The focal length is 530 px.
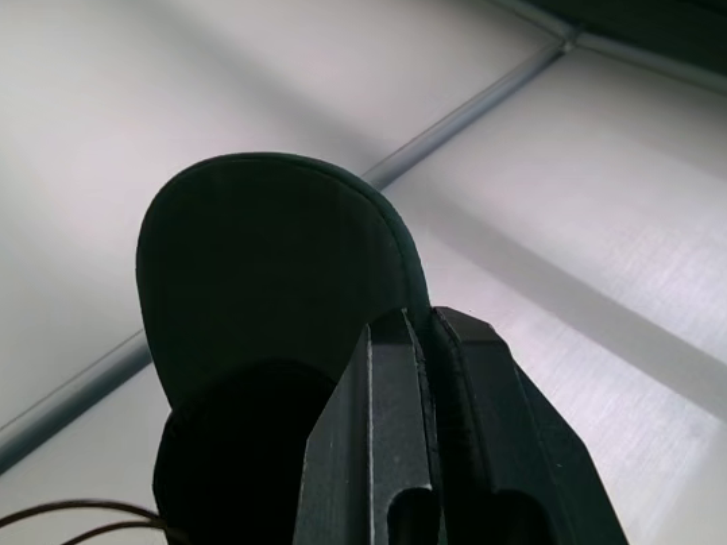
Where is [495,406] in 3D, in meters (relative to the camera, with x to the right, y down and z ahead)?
(0.017, 0.017, 0.067)

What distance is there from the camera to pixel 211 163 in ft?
0.485

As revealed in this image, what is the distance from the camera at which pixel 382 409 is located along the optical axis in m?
0.069

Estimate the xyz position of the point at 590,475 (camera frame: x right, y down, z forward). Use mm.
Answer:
(28, 25, 65)

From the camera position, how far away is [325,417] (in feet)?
0.241

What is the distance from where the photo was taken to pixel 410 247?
0.332 feet

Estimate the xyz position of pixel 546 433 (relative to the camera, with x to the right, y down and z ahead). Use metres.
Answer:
(0.023, 0.020, 0.066)

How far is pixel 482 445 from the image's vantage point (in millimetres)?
63

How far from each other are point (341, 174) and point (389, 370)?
2.23 inches

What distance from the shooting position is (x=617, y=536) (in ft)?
0.201

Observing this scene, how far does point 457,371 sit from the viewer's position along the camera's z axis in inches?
2.91

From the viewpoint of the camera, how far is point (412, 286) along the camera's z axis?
98 mm

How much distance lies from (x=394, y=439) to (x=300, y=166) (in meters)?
0.076

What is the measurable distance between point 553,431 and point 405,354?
0.88 inches

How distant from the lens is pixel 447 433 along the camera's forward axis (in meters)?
0.070
